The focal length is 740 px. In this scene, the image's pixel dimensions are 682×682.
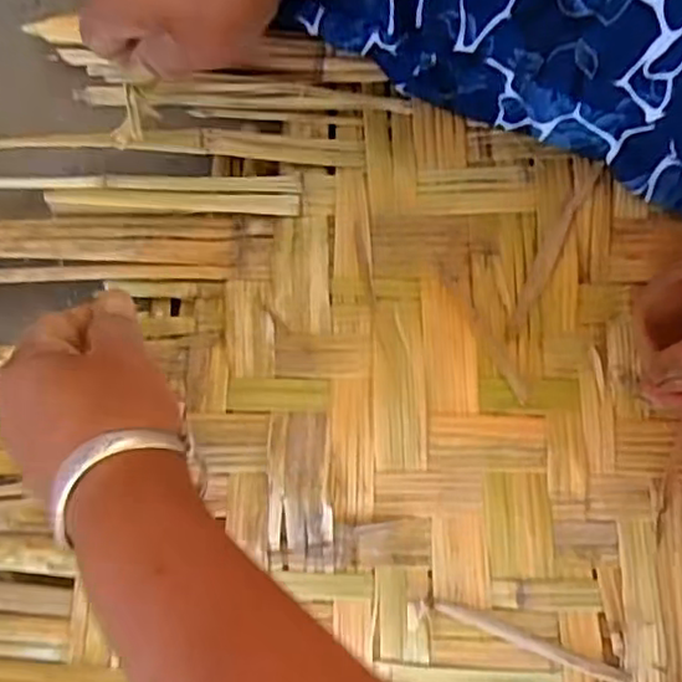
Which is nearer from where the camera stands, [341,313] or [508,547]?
[508,547]

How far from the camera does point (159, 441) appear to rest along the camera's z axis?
26.8 centimetres

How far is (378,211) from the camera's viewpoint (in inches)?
15.69

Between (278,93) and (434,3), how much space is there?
0.10 metres

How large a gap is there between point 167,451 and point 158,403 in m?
0.02

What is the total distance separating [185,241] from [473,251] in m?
0.15

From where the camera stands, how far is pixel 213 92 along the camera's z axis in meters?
0.42

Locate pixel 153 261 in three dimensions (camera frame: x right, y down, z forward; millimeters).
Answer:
(-98, -40, 394)

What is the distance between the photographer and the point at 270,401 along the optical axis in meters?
0.37

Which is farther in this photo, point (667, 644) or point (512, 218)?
point (512, 218)

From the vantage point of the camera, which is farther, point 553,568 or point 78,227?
point 78,227

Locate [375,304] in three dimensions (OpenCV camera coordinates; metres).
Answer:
(0.018, -0.017, 0.385)

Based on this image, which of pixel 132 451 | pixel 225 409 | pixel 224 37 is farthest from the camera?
pixel 225 409

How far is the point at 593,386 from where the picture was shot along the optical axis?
14.59 inches

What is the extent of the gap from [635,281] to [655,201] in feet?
0.14

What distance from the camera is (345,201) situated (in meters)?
0.40

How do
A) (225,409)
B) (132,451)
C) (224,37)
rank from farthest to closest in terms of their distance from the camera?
(225,409) > (224,37) > (132,451)

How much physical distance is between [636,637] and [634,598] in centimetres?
1.8

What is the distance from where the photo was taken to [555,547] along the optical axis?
1.149 feet

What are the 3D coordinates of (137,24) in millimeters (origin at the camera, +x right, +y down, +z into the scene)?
(-87, -134, 331)

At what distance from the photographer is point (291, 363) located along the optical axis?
378 millimetres

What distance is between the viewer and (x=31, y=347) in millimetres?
294

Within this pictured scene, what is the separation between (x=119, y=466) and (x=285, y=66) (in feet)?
0.90
